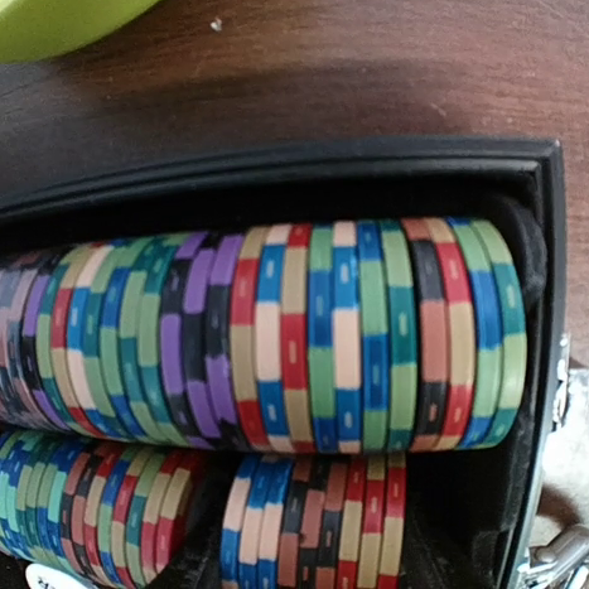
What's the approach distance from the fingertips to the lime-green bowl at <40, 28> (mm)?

8

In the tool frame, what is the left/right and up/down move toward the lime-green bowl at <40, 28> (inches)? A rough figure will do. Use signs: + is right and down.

-2, -4

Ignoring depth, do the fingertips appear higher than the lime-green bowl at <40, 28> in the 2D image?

no

